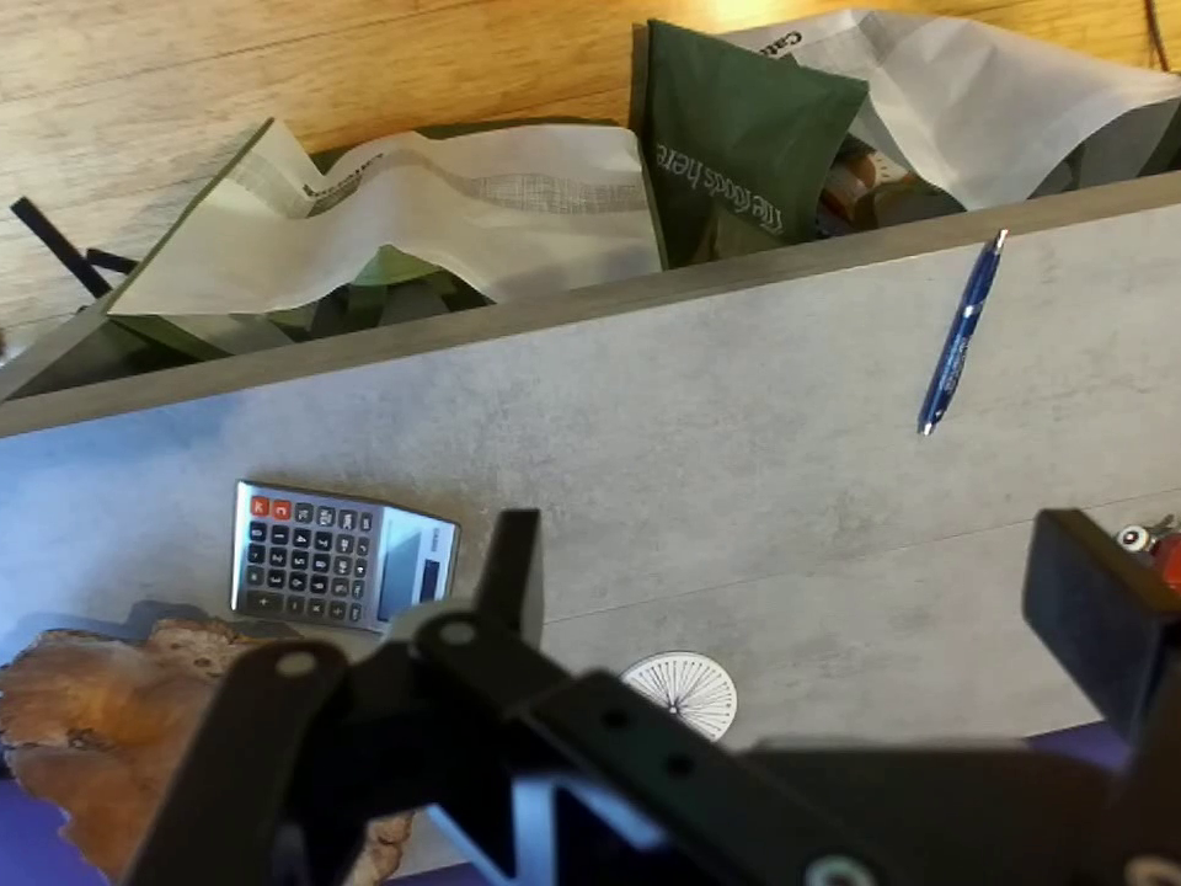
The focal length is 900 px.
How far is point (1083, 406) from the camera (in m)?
0.64
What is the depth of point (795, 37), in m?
1.22
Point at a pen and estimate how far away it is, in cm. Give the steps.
Pixel: (963, 331)
Edges: (925, 435), (999, 230)
Span in pixels = √((999 − 925)² + (435 − 230)²) = 218 px
Physical span ≈ 14.4 cm
Distance = focal length × physical span ÷ span in pixels = 900 × 14.4 ÷ 218 = 59.4 cm
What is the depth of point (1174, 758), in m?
0.09
